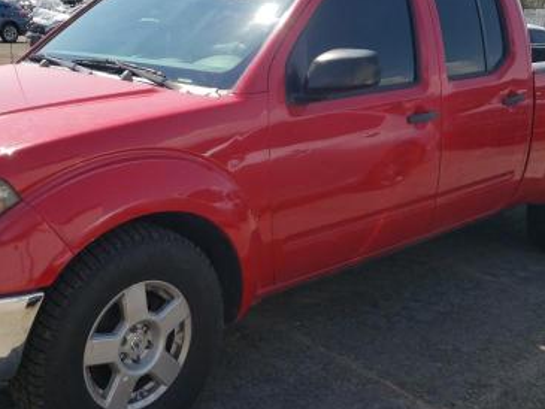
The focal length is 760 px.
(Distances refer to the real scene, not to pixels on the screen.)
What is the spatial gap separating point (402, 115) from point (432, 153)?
347 millimetres

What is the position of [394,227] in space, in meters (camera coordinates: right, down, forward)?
(0.62, 0.12, 3.96)

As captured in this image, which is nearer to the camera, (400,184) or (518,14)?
(400,184)

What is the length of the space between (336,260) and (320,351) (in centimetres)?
51

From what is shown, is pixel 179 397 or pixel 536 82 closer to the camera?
pixel 179 397

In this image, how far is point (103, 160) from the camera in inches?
102

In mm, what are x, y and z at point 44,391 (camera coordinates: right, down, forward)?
(-769, 632, 2513)

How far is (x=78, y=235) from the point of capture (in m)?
2.47

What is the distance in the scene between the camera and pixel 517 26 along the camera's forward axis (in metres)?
4.76

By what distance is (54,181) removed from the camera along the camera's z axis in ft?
8.03

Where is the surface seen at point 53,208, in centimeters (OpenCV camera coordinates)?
(-71, 1, 242)

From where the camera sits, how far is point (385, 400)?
11.2ft

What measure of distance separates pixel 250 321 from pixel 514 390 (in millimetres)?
1376

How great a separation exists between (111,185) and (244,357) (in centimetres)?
149

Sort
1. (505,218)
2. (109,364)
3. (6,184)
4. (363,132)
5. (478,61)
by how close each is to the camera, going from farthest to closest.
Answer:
1. (505,218)
2. (478,61)
3. (363,132)
4. (109,364)
5. (6,184)

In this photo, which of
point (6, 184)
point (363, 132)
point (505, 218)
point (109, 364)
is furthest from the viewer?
point (505, 218)

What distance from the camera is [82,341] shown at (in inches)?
101

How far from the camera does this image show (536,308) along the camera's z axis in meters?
4.63

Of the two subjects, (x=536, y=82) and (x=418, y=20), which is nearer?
(x=418, y=20)

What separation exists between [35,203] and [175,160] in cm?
60

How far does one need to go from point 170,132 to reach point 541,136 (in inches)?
117

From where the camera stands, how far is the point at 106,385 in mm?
2818

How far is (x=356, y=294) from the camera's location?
4644 millimetres
